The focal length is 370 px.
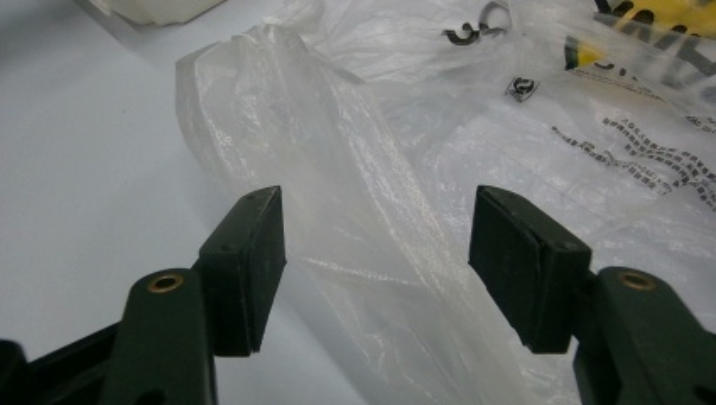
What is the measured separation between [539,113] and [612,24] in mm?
58

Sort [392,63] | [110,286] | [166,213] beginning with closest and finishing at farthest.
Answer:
[110,286] → [166,213] → [392,63]

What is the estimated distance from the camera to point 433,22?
0.263 m

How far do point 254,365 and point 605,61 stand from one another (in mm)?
240

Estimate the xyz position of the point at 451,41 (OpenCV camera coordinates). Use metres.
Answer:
(0.064, -0.109, 0.247)

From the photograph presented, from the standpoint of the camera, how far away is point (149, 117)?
267mm

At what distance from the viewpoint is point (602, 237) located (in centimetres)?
16.5

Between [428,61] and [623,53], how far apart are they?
0.357ft

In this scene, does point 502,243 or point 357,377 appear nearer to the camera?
point 502,243

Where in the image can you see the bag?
[380, 127]

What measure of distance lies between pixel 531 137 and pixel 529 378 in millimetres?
126

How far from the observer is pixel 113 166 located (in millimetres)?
243

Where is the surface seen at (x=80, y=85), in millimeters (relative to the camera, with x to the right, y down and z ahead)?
(-233, -98, 306)

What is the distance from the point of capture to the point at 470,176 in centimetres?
19.5

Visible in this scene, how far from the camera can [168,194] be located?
0.221 m

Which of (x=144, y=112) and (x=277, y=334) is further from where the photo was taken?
(x=144, y=112)

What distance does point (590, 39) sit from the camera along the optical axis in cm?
20.2

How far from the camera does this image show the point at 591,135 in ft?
0.649
